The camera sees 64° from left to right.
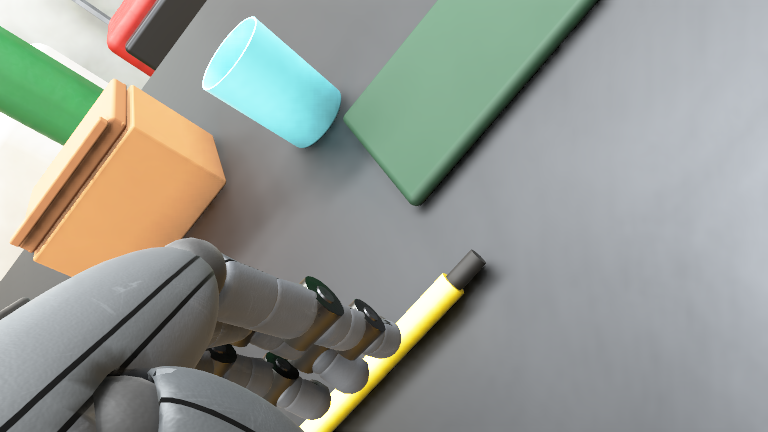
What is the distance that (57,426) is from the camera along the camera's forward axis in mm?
66

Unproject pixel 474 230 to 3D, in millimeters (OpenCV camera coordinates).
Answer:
(46, 7, 318)

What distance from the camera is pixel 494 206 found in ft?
1.035

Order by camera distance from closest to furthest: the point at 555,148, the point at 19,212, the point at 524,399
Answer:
the point at 524,399 < the point at 555,148 < the point at 19,212

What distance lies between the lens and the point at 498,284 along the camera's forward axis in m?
0.289

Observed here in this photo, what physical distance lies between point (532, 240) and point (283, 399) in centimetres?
15.3

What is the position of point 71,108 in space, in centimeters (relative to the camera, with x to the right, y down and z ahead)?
(-110.9, -38.2, 220.0)

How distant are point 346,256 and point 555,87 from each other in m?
0.160

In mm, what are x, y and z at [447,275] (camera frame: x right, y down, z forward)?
(31, 29, 299)

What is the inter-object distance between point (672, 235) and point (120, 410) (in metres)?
0.218

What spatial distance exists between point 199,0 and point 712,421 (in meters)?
2.260

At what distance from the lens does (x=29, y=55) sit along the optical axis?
212.9 centimetres

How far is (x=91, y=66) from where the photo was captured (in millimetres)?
4105

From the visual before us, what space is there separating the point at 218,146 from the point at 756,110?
530mm

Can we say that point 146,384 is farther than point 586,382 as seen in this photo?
No

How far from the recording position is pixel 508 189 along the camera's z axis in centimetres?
31.4

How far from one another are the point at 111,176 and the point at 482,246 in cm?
38.1

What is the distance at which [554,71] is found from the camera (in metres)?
0.332

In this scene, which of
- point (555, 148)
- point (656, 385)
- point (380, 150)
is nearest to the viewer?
point (656, 385)

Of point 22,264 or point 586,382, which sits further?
point 22,264

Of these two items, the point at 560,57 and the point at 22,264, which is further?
the point at 22,264

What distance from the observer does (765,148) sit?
22.8 cm

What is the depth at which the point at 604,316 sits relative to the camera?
242 mm
